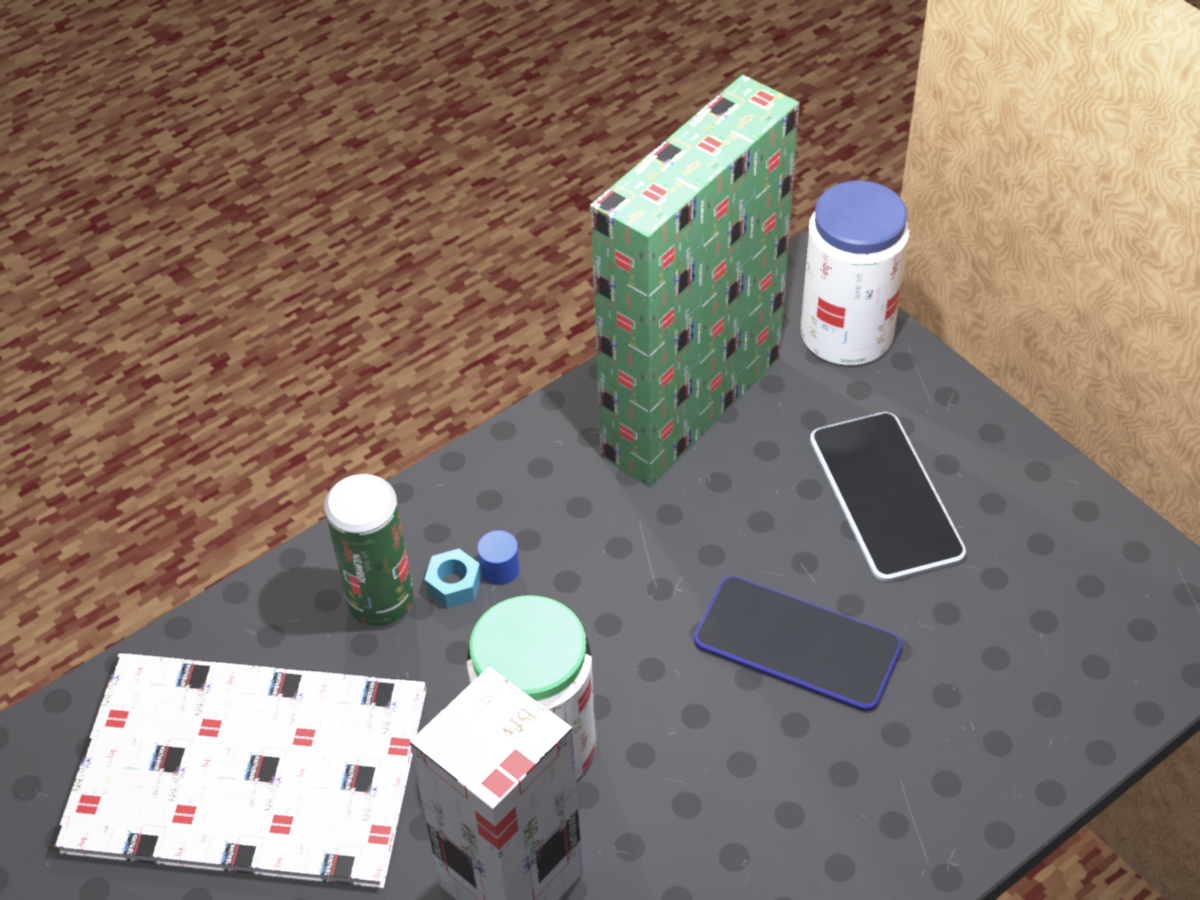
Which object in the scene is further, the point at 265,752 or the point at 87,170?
the point at 87,170

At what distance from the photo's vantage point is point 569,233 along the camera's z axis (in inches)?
109.30

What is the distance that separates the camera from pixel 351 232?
2.790 metres

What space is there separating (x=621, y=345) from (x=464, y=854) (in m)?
0.413

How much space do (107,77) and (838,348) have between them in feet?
6.157

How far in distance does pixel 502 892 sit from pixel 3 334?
1.751m

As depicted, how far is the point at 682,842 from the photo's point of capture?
1303 mm

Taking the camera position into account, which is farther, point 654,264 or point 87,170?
point 87,170

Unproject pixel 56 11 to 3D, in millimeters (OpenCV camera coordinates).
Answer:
(-945, -763, 3156)

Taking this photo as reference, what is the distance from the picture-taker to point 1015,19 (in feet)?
5.024

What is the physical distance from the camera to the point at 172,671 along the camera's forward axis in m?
1.392

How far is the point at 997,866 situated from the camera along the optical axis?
4.217 feet

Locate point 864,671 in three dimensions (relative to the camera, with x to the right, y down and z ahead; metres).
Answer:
(0.201, 0.168, 1.380)

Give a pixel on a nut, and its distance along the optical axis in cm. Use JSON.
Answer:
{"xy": [449, 567], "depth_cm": 144.9}

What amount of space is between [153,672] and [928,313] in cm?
87.9

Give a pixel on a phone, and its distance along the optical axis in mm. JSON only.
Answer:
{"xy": [798, 643], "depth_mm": 1397}

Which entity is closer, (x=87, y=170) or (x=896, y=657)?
(x=896, y=657)

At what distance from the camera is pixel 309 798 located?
132.0 cm

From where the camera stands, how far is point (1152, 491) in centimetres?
170.7
